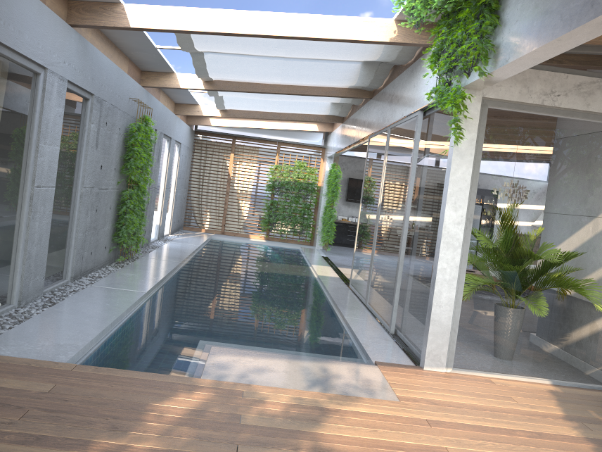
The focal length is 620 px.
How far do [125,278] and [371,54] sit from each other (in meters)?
4.68

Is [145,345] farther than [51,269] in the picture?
No

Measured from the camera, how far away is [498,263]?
20.0 ft

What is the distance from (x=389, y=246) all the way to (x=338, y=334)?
1.47 m

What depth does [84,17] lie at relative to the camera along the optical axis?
6921 mm

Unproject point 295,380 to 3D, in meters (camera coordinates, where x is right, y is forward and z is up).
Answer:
(-0.05, 5.17, -1.27)

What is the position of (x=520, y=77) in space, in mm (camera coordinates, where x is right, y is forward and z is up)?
(2084, 5943, 1405)

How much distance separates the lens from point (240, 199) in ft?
63.5

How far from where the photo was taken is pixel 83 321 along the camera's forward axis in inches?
244

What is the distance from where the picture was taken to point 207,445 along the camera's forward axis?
365 cm

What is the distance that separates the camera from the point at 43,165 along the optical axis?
6541 mm

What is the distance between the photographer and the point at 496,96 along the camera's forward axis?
234 inches

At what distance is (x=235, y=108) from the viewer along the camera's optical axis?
14.7 meters

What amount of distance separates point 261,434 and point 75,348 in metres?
2.13

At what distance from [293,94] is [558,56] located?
5987 mm

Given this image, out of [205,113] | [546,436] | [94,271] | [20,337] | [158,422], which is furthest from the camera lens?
[205,113]

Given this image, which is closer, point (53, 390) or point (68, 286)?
point (53, 390)

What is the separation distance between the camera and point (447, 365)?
6.08 metres

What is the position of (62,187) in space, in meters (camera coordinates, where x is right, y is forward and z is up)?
(-2.89, 7.49, 0.47)

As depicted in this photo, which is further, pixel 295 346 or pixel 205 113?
pixel 205 113

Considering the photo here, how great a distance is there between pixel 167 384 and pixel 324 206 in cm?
1360

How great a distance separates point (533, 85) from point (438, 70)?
3.01 feet

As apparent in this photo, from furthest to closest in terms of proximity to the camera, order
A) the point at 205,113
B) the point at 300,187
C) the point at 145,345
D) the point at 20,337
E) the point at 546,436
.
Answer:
the point at 300,187, the point at 205,113, the point at 145,345, the point at 20,337, the point at 546,436
